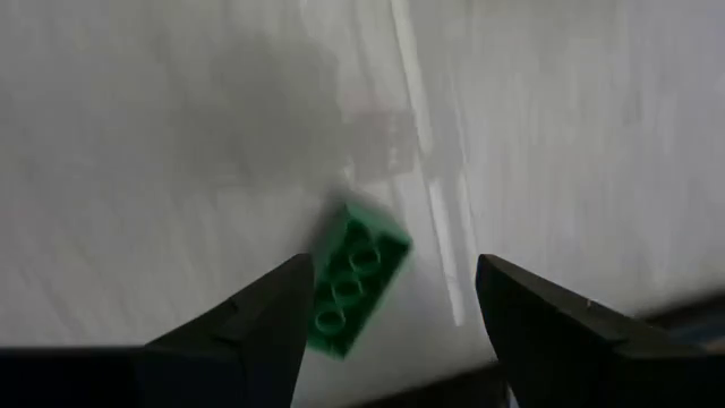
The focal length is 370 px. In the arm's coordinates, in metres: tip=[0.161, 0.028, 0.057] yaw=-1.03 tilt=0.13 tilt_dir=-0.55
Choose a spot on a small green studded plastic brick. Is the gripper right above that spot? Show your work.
Small green studded plastic brick: pixel (358, 255)
Going straight down, the gripper lands at: (368, 202)
Error right in the image ≈ -0.006 m
Error up in the image ≈ -0.018 m
Image right, in the arm's axes = (cos(yaw), sin(yaw)) = (cos(-1.03), sin(-1.03)) = (0.515, -0.857)
Image up, in the arm's axes = (-sin(yaw), cos(yaw)) = (0.857, 0.515)
Move = error right × image right + error up × image up = -0.006 × (0.515, -0.857) + (-0.018) × (0.857, 0.515) = (-0.019, -0.004) m
New position = tip + move = (0.161, 0.028) + (-0.019, -0.004) = (0.142, 0.024) m
Length of the move = √((-0.019)² + (-0.004)²) = 0.019 m
Lined up (within 0.02 m)? 0.019 < 0.02, so yes
